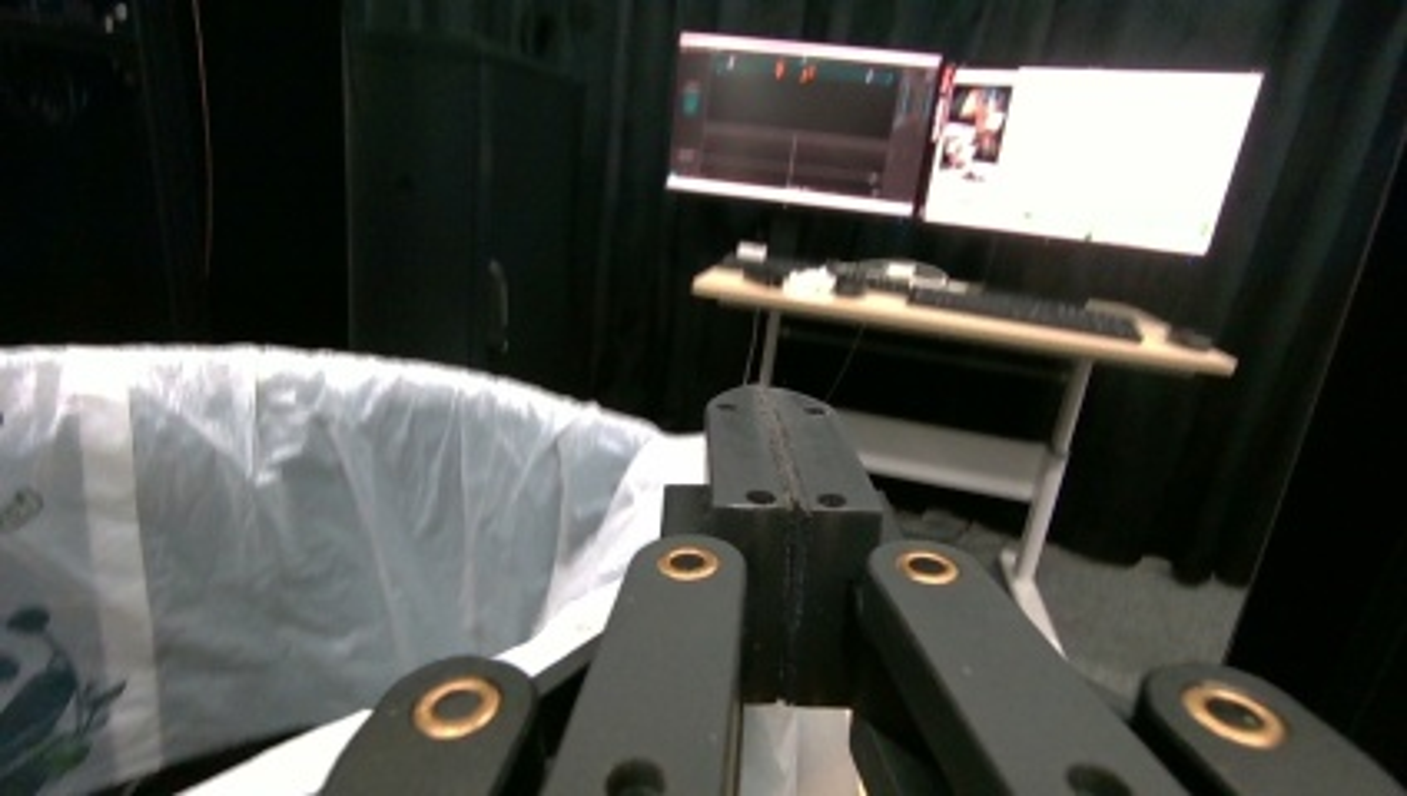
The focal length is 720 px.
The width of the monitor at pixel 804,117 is 0.4 m.
